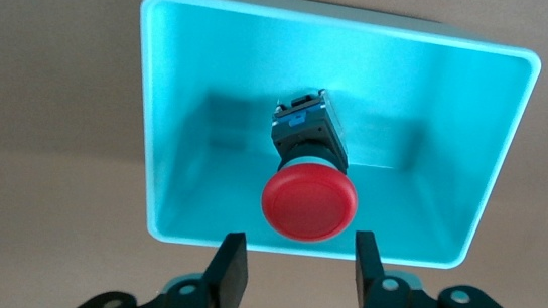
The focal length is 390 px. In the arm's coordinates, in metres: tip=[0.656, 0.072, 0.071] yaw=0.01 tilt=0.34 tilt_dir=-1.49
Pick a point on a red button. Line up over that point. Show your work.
Red button: pixel (309, 201)
Where the gripper would land: (301, 248)
Error right in the image ≈ 0.004 m
Error up in the image ≈ 0.025 m
Image right, in the arm's axes = (cos(yaw), sin(yaw)) = (cos(0.01), sin(0.01)) = (1.000, 0.010)
Image up, in the arm's axes = (-sin(yaw), cos(yaw)) = (-0.010, 1.000)
Move = error right * image right + error up * image up = 0.004 * (1.000, 0.010) + 0.025 * (-0.010, 1.000) = (0.004, 0.025) m
Target = tip + move = (0.656, 0.072) + (0.004, 0.025) = (0.660, 0.097) m
Length of the move = sqrt(0.004^2 + 0.025^2) = 0.025 m
Already lined up (within 0.02 m)? 0.025 >= 0.02, so no
